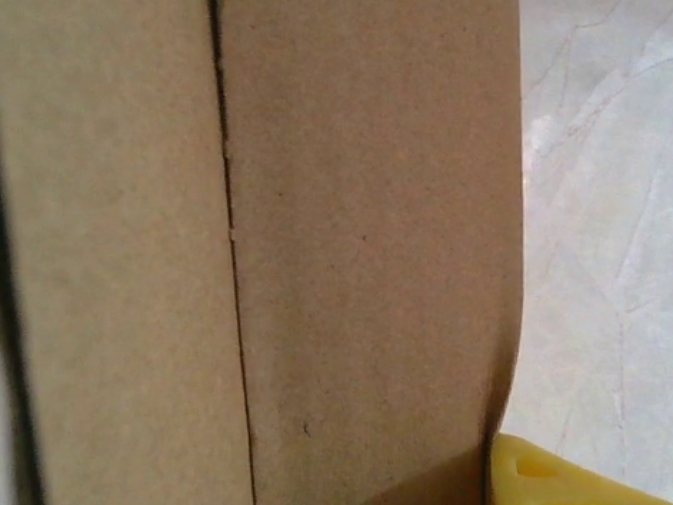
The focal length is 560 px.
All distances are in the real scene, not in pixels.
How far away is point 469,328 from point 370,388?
0.02 m

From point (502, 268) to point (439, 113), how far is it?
23mm

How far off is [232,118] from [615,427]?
275 mm

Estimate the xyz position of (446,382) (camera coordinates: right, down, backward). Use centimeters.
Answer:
(1.5, 1.8, -7.7)

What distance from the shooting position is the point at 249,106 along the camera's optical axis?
6.6cm

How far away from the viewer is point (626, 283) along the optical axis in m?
0.27

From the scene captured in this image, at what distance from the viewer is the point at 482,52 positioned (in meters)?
0.07

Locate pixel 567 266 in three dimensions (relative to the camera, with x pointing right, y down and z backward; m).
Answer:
(0.111, 0.007, -0.262)

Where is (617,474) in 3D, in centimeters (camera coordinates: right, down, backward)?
(14.2, 11.2, -27.3)

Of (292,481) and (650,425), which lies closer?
(292,481)

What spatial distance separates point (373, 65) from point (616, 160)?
9.34 inches

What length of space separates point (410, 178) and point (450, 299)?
17mm

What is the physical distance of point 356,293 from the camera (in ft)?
0.24

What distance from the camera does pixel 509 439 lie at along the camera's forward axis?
0.267 ft

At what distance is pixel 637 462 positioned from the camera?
0.28m

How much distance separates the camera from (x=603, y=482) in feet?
0.23

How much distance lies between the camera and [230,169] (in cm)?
6.7

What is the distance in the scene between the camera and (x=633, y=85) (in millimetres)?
266

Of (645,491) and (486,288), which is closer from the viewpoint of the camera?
(486,288)

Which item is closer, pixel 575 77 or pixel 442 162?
pixel 442 162

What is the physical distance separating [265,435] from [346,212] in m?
0.03
